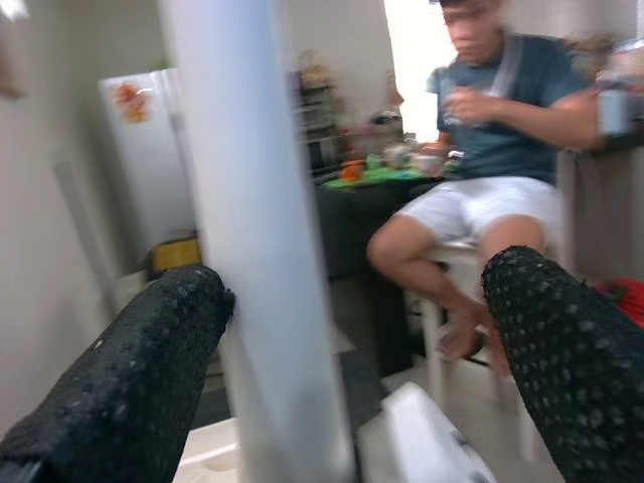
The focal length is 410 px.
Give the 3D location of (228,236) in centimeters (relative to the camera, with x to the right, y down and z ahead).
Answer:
(-2.4, -0.1, 10.4)

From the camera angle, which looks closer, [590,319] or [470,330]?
[590,319]

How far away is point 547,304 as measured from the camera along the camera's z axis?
0.245 ft

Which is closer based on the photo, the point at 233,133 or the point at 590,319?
the point at 590,319

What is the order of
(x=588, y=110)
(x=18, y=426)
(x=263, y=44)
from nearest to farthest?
(x=18, y=426) < (x=263, y=44) < (x=588, y=110)

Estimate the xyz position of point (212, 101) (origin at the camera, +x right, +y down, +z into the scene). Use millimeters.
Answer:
(-27, -34, 99)

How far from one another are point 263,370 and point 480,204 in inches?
40.01

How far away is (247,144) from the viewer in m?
0.10

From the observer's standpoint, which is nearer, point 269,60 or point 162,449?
point 162,449

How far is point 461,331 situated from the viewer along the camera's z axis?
1.19 metres

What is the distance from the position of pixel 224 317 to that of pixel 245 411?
0.03 meters

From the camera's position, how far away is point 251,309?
102 mm

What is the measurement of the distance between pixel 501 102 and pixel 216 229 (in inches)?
40.86

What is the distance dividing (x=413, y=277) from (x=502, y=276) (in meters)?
1.04

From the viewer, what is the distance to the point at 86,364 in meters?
0.06

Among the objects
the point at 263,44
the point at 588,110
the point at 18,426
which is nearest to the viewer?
the point at 18,426

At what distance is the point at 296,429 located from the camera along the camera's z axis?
4.17 inches

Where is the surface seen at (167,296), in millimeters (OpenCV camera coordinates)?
(-29, 10, 77)

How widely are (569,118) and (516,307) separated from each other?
42.43 inches

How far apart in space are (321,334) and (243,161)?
50 millimetres

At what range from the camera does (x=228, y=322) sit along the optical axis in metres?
0.10

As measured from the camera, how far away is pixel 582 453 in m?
0.07

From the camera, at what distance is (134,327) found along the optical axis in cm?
6.8
